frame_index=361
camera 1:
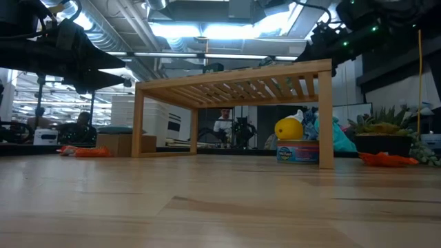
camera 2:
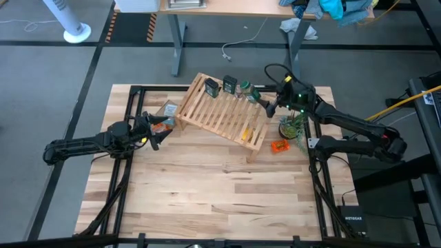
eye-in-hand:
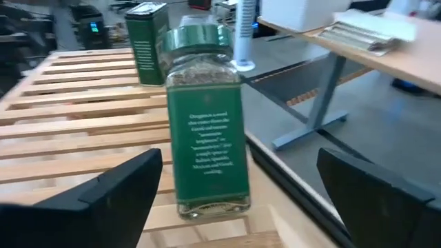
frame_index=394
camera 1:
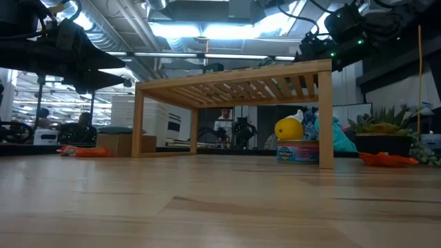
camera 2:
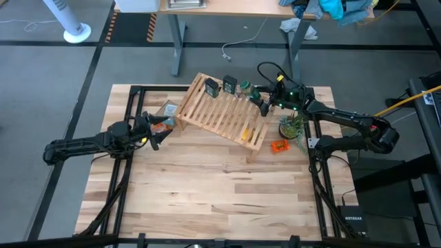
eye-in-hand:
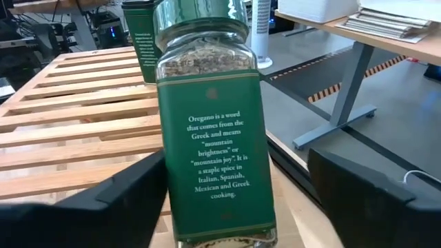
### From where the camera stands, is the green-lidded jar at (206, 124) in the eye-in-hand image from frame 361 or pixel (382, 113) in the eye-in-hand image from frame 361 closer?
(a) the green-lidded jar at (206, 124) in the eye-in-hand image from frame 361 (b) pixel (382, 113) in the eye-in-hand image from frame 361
a

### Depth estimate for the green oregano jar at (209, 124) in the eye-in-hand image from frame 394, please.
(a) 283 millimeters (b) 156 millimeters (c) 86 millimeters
c

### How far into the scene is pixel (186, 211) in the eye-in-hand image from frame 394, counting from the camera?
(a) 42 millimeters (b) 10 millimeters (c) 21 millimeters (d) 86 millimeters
d

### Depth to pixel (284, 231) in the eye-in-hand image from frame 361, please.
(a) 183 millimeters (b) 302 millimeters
b

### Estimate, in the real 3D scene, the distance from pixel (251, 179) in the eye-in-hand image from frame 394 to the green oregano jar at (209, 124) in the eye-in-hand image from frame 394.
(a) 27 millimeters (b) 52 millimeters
a

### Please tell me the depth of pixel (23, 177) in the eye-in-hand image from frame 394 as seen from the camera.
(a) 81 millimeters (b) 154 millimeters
b

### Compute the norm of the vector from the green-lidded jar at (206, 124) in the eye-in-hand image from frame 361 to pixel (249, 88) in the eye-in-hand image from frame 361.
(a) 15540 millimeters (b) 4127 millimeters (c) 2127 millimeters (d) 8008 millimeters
c

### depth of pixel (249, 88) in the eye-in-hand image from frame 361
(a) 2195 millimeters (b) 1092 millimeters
a

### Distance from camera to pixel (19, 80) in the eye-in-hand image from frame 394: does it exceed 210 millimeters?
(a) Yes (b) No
a

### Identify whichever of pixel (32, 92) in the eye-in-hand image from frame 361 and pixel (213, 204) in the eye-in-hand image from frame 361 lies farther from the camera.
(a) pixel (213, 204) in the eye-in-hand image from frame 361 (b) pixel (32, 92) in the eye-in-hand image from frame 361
b

